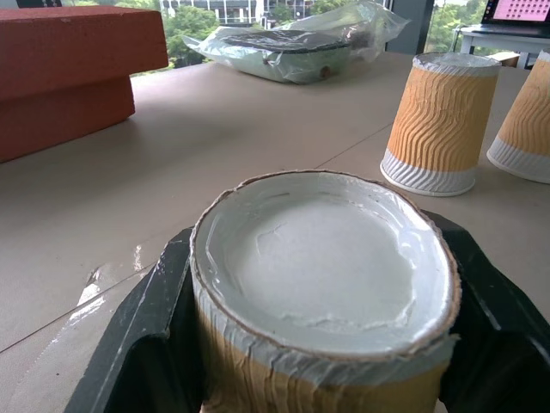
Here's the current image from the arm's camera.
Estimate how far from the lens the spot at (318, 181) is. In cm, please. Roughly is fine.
That's 8 centimeters.

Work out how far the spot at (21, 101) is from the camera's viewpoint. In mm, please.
I'd estimate 237 millimeters.

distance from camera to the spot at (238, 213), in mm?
That's 77 millimeters.

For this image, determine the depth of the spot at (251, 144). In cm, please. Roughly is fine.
It's about 30 centimeters away.

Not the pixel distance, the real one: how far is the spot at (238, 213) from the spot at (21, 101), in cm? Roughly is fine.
Straight line: 25 centimeters.

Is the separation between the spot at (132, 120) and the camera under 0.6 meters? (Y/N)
Y

